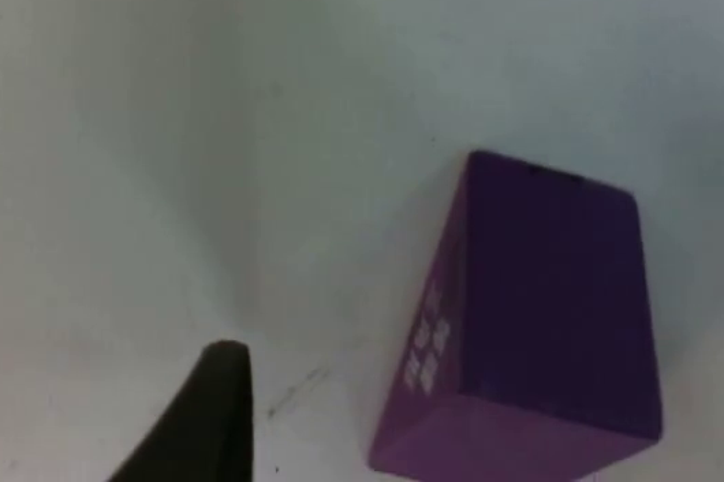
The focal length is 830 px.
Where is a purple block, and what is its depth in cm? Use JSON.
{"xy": [527, 383], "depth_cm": 11.8}
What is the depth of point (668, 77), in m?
0.14
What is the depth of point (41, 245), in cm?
14.3
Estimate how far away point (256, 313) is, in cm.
14.7
